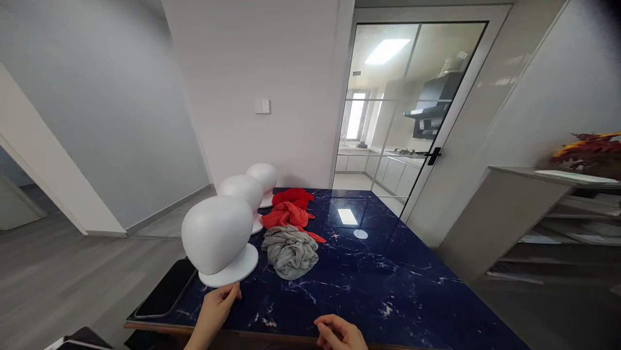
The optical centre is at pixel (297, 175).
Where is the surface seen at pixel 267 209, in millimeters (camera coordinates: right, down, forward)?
(-154, 231, 765)

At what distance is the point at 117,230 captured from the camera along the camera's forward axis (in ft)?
5.25

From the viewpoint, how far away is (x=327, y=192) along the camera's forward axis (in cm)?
98.6

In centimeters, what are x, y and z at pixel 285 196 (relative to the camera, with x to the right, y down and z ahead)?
(-7.1, 15.2, 84.2)

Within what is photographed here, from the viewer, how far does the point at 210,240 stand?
1.059 feet

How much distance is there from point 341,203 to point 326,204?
88 millimetres

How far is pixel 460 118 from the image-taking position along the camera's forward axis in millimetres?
968

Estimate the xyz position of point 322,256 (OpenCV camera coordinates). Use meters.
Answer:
(0.078, 0.345, 0.485)

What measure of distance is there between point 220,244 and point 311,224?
0.40 metres

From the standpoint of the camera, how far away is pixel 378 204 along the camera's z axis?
32.59 inches

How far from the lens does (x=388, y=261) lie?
18.67 inches

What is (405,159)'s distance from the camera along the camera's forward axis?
2.21m

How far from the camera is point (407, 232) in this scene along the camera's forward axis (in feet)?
1.97

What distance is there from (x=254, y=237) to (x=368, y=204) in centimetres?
61.0

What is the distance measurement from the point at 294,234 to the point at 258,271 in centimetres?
16.2

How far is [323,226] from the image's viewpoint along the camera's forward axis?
63.6 centimetres
